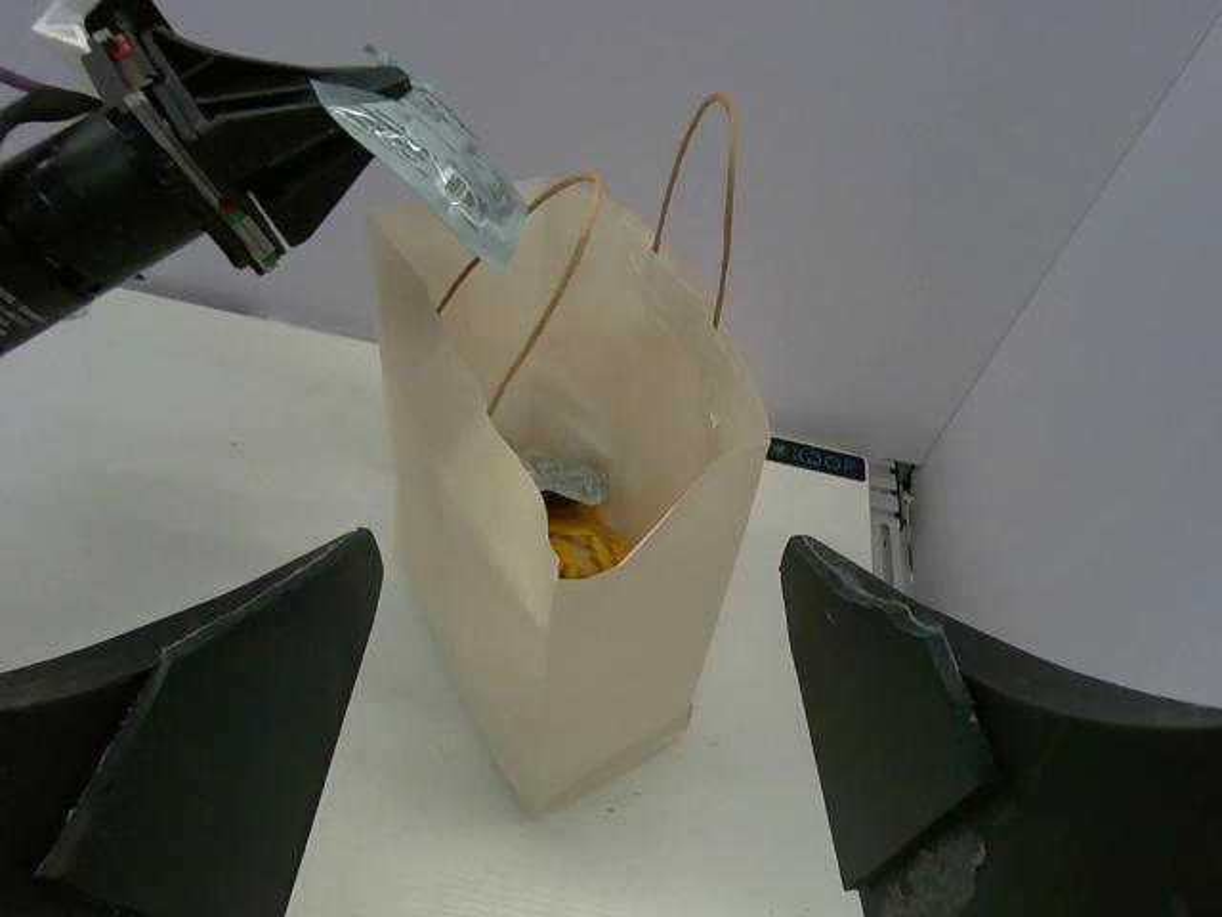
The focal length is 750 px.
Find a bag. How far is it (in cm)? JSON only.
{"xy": [604, 363], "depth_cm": 52.0}
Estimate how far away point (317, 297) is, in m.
0.776
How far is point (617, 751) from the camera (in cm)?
47.7
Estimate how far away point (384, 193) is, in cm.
67.5
